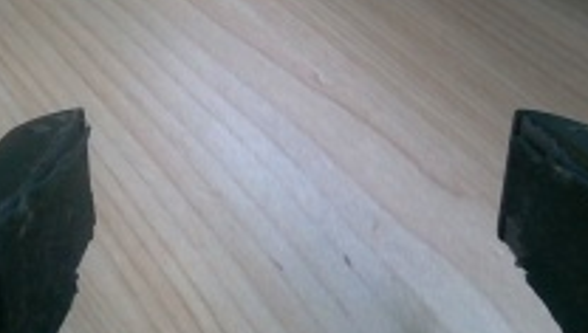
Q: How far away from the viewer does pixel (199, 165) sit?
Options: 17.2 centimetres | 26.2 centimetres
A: 17.2 centimetres
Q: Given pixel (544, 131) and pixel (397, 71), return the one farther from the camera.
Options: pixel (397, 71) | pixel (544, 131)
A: pixel (397, 71)
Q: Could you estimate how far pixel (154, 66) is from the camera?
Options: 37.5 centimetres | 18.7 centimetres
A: 18.7 centimetres
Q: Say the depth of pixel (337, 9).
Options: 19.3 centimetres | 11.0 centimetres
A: 19.3 centimetres
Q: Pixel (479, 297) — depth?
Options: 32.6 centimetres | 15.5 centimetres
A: 15.5 centimetres
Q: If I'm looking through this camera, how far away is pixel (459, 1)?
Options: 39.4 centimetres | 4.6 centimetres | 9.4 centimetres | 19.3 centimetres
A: 19.3 centimetres
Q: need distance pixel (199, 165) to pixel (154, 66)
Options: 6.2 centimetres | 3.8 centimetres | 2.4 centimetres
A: 3.8 centimetres
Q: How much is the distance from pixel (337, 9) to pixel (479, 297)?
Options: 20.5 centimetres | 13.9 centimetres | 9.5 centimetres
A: 9.5 centimetres
